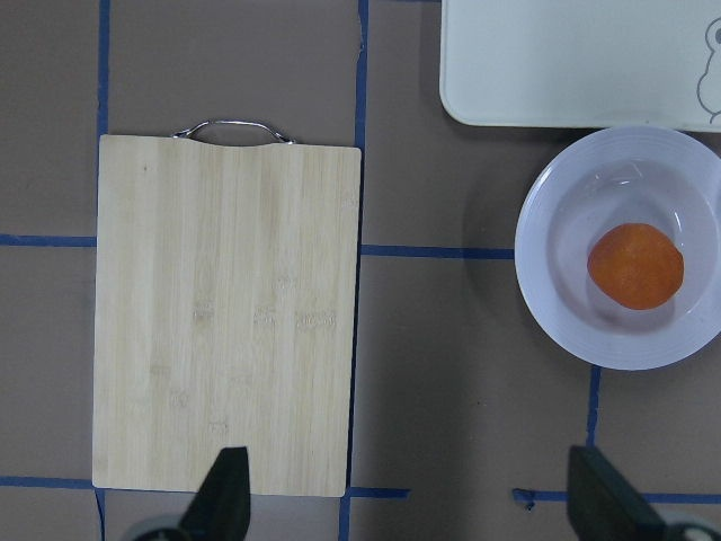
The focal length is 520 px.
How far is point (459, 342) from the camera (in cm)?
50.8
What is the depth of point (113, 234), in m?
0.481
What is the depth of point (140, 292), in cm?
48.5
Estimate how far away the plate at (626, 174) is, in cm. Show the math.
Physical span: about 22.0 cm
Edge pixels: (617, 127), (617, 369)
Span in the image = 369 - 127 = 242 px
Distance from the camera = focal length * physical span / span in the image = 520 * 22.0 / 242 = 47.3 cm
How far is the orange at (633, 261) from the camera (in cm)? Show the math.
Physical span: about 7.5 cm
Edge pixels: (606, 234), (668, 297)
Span in the image = sqrt((668 - 606)^2 + (297 - 234)^2) = 88 px
Distance from the camera = focal length * physical span / span in the image = 520 * 7.5 / 88 = 44.3 cm
